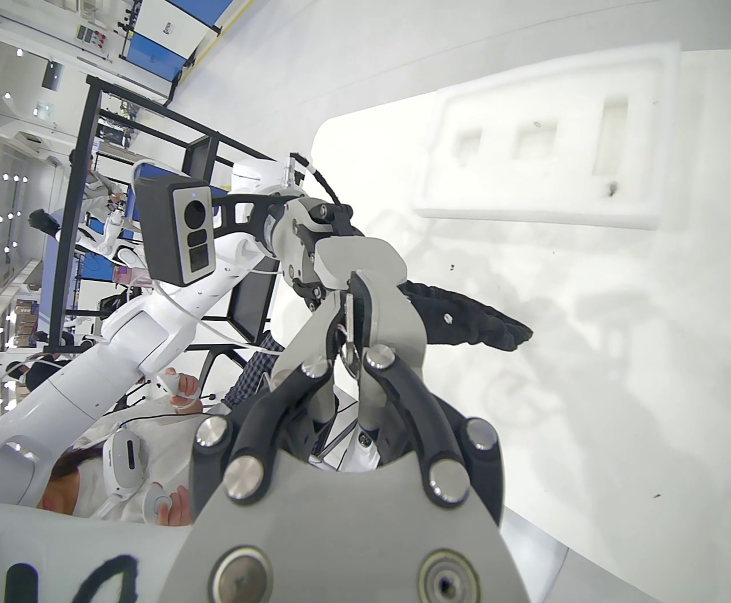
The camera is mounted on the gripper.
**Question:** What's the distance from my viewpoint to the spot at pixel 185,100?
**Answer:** 3991 mm

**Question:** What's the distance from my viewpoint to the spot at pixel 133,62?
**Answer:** 4078 mm

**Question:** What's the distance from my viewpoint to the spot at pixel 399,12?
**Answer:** 1300 mm

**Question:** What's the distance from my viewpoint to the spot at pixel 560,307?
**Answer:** 330 mm

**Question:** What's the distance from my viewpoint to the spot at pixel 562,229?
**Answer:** 337 mm

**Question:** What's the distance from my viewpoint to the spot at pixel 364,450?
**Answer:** 807 mm

